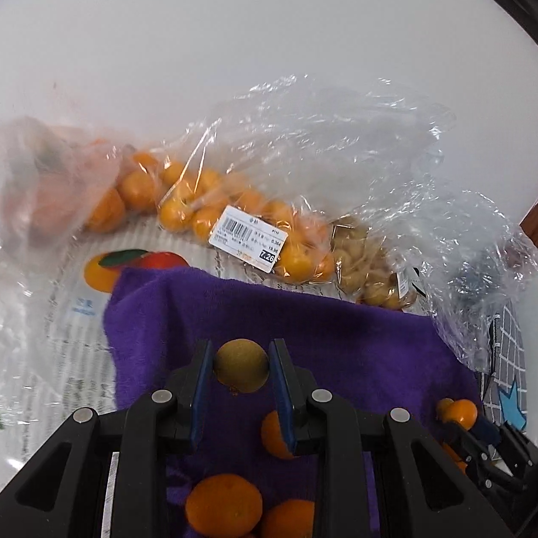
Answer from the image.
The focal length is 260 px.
Compared with the spot now at the image centre, does the purple towel at x=350, y=341 slip out of the picture later or earlier when the camera turns left?
Options: later | earlier
earlier

To bring the camera into contact with one of the small yellow-green round fruit at x=241, y=365 or the price label at x=249, y=234, which needs more travel?
Options: the small yellow-green round fruit | the price label
the price label

